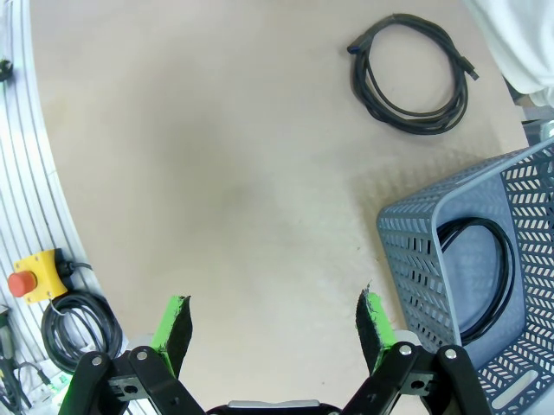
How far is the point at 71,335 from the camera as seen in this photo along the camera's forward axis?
0.429 meters

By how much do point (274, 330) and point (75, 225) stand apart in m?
0.250

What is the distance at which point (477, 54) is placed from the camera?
1.113 feet

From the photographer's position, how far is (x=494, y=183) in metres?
0.343

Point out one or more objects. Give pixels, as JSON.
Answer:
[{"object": "loose cable", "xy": [367, 86]}]

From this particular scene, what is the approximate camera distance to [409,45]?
0.329 m

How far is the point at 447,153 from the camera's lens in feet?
1.105

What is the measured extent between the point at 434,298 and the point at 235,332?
0.674 feet

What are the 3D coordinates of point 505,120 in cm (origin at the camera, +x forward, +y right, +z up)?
(34.6, 32.5, 13.2)

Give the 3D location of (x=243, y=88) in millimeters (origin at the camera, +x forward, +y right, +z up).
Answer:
(311, -35, 132)

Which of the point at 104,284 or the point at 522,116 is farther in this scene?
the point at 522,116

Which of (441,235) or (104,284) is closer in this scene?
(104,284)

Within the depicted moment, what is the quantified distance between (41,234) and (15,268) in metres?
0.079

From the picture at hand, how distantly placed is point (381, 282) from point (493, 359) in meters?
0.247

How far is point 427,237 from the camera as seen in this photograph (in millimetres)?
217

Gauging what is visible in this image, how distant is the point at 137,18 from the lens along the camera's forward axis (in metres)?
0.295

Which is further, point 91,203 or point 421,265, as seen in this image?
point 91,203

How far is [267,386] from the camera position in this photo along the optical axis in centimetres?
32.5
